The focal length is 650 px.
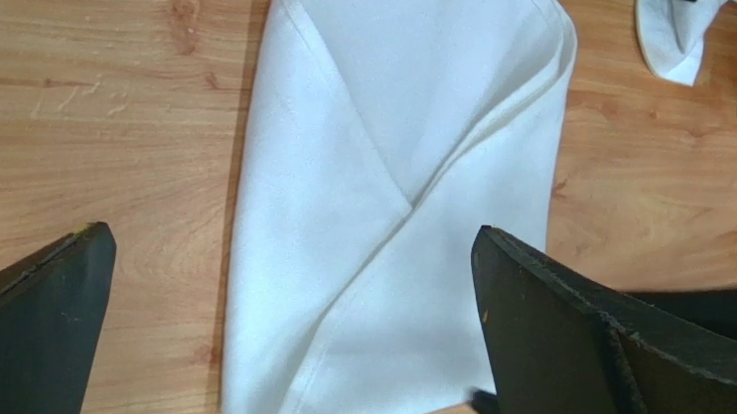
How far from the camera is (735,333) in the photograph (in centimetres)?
27.1

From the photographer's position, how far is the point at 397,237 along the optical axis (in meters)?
0.386

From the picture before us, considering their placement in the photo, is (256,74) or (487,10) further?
(487,10)

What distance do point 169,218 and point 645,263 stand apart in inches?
15.20

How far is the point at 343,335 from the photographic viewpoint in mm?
381

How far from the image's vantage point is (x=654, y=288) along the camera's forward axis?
0.547 metres

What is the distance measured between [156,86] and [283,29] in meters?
0.073

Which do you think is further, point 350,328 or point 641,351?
point 350,328

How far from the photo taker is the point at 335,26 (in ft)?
1.119

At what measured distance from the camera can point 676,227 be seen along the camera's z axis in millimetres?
550

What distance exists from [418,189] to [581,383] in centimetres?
29.8

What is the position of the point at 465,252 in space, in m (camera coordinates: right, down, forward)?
(0.060, 0.028, 0.422)

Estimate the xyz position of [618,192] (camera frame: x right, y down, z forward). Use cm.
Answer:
(18.2, -1.2, 50.0)

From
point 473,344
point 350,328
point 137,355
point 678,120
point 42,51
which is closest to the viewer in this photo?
point 42,51

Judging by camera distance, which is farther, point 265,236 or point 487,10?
point 487,10

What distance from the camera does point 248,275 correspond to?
338 millimetres

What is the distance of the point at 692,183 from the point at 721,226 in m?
0.063

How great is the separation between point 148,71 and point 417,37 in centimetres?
15.8

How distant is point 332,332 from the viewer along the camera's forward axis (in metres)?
0.376

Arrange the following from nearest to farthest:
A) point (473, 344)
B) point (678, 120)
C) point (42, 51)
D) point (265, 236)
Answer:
point (42, 51) → point (265, 236) → point (473, 344) → point (678, 120)

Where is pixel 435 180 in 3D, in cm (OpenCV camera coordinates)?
(3.9, -1.7, 39.7)

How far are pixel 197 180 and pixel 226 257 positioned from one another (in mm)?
45

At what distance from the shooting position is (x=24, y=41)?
0.845ft
